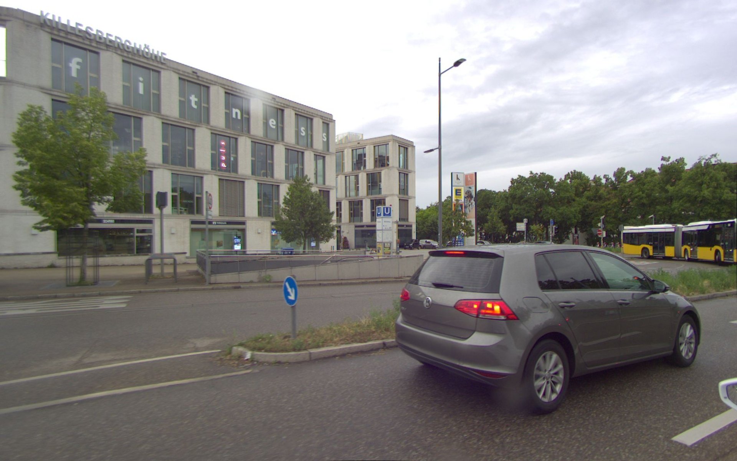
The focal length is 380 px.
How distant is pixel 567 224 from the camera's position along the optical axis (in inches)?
3066

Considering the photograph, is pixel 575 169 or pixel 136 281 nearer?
pixel 136 281

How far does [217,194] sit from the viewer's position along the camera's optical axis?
35.1 m

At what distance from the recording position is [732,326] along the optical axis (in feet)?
21.1

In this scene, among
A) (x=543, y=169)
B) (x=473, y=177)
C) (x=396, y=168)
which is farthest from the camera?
(x=543, y=169)

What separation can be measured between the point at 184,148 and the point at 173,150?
746cm

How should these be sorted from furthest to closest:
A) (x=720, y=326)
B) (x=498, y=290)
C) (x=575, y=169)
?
(x=575, y=169), (x=720, y=326), (x=498, y=290)

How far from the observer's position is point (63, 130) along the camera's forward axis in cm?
1195

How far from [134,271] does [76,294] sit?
621cm

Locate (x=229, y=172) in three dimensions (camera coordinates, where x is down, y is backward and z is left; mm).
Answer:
(-5503, -35634, 13387)

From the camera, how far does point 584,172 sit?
255 ft

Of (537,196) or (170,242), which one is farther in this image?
(537,196)

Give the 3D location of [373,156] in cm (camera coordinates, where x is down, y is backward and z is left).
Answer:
(-1150, -5853, -34)

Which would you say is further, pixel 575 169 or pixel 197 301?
pixel 575 169

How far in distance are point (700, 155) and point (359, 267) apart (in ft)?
207

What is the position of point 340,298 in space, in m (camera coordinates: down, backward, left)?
(1.77, -10.68, 0.87)

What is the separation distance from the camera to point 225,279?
1387 cm

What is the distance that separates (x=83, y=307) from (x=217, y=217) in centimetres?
2682

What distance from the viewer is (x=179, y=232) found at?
3202 centimetres

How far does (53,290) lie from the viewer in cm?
1104

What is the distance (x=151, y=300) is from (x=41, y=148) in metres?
6.73

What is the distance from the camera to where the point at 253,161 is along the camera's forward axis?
38.1 meters

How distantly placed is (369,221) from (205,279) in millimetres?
45211
